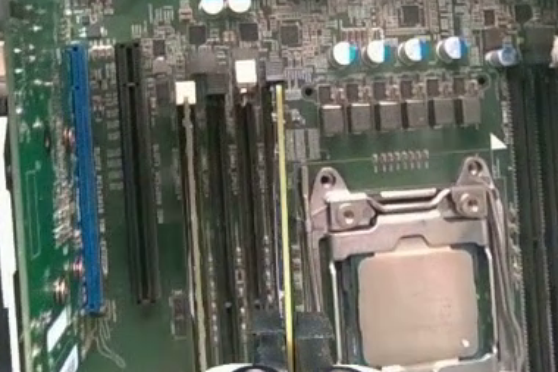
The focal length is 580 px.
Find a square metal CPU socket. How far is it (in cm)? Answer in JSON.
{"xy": [417, 297], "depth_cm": 20.8}
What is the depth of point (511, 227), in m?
0.219
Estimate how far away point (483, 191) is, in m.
0.213
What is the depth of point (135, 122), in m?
0.202
